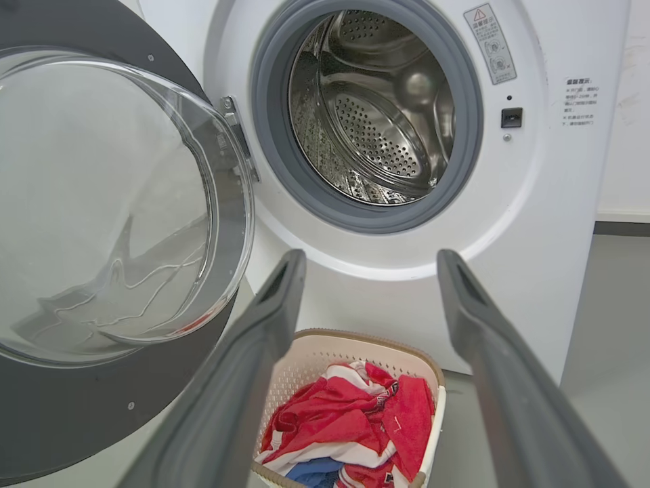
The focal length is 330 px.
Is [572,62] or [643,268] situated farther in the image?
[643,268]

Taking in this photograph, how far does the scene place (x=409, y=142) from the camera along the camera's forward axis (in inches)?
31.45

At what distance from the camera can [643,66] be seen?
0.641 m

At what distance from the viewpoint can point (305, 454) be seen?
0.489m

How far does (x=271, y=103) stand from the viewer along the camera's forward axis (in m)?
0.521

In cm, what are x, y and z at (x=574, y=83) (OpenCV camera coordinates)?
(24.4, -15.8, 29.4)

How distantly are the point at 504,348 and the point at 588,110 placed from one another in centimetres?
35.7

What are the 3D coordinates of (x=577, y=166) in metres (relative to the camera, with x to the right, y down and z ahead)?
(0.273, -0.085, 0.328)

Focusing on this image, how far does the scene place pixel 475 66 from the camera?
1.142 feet

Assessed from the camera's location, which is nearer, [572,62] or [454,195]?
[572,62]

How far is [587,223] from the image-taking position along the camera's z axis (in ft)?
1.160

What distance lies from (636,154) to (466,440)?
801mm

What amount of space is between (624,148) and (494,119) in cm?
67.2

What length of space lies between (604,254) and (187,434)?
1.057 metres

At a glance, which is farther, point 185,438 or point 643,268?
point 643,268

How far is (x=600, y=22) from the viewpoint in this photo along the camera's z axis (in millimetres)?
261

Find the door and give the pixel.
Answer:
[36, 420]

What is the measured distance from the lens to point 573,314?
16.65 inches
